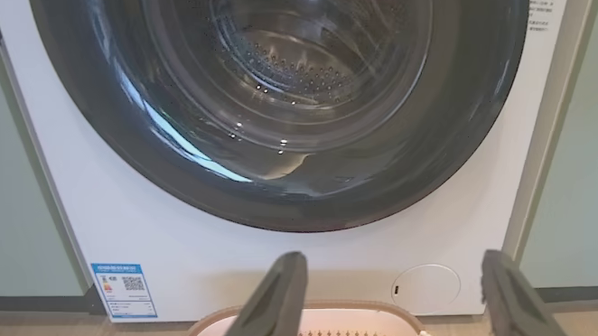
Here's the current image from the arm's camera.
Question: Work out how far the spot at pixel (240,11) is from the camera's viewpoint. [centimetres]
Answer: 52.7 centimeters.

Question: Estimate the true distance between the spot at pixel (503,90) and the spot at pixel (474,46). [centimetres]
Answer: 5.8 centimeters.

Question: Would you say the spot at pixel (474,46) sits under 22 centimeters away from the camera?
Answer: No.

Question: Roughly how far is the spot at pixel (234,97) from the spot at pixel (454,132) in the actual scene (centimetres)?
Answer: 26.4 centimeters.

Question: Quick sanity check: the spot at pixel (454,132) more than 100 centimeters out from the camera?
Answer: No.

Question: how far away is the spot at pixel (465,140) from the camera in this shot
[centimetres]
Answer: 49.7 centimeters.

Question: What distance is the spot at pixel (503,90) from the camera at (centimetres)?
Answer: 46.3 centimeters.

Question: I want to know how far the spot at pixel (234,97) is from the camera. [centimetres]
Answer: 57.2 centimeters.

